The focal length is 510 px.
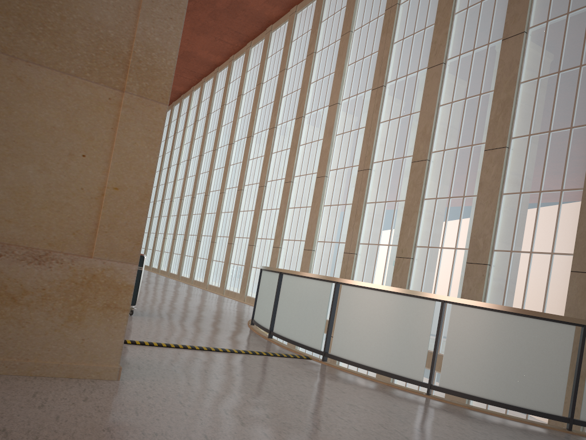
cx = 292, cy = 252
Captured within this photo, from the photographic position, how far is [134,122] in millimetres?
6282

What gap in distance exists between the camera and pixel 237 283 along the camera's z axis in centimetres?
3070

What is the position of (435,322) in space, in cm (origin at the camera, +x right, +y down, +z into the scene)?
(458, 222, 1630)

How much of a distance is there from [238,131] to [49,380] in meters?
30.8

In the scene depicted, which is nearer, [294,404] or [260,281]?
[294,404]

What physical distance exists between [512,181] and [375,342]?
25.9 ft

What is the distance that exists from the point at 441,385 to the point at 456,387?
260 mm

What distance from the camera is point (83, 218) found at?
6076 mm

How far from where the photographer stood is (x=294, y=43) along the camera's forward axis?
29504 millimetres

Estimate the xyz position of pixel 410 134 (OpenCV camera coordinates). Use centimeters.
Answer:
(441, -445, 1899)

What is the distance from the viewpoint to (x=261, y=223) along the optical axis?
29.2m

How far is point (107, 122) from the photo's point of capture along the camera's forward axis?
242 inches

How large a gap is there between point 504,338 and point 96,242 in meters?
6.44

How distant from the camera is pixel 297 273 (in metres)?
11.7

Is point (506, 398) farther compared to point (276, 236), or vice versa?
point (276, 236)

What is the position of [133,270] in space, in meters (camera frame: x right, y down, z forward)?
(-2.01, 0.22, 6.35)

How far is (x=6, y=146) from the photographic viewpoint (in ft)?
18.6

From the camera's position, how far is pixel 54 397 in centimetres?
523

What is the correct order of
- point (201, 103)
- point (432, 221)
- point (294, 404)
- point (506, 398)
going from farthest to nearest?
1. point (201, 103)
2. point (432, 221)
3. point (506, 398)
4. point (294, 404)

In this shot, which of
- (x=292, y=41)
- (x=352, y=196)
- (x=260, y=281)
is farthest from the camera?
(x=292, y=41)

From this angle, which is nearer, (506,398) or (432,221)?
(506,398)

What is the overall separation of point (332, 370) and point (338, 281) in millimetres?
1821

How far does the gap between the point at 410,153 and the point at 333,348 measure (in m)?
10.8
